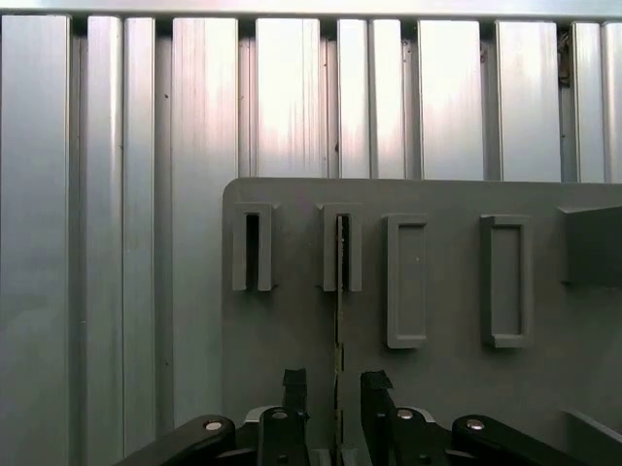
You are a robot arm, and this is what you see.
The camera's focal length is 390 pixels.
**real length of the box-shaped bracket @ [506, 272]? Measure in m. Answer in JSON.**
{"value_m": 0.058}

